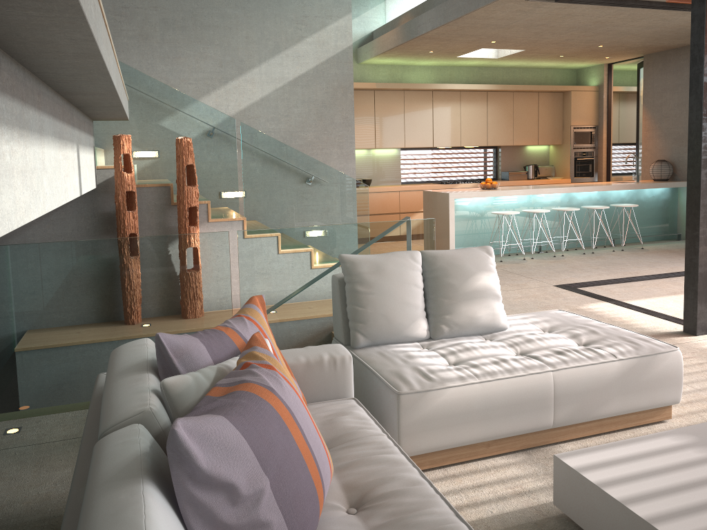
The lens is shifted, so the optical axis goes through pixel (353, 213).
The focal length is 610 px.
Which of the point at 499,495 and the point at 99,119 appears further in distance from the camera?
the point at 99,119

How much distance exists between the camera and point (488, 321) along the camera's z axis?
3.43m

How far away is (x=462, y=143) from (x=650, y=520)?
8941 mm

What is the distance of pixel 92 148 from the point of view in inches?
200

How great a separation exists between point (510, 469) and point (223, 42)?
5653 mm

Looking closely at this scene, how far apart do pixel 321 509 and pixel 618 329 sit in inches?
94.6

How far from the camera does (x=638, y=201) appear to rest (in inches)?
363

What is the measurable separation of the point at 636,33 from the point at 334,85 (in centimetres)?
417

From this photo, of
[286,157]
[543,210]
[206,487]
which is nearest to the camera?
[206,487]

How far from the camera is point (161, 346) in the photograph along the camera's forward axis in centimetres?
189

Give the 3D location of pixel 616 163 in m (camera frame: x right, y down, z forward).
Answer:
(5.29, -1.01, 12.29)

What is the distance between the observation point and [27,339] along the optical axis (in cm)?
338

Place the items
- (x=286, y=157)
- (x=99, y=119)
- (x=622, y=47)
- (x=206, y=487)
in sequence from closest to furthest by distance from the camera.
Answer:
1. (x=206, y=487)
2. (x=99, y=119)
3. (x=286, y=157)
4. (x=622, y=47)

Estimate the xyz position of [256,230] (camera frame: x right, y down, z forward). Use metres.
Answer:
(-0.60, 0.10, 3.74)

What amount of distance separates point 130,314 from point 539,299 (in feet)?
12.6

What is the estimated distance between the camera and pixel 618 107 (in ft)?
37.8

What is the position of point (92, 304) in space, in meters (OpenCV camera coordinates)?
(-1.49, 0.52, 3.48)

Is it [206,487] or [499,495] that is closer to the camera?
[206,487]

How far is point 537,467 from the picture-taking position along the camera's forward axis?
8.97 ft

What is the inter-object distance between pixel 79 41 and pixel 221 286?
2101 millimetres

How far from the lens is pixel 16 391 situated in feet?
11.1

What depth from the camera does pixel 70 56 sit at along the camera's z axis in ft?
6.85

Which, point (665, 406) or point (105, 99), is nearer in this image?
point (665, 406)
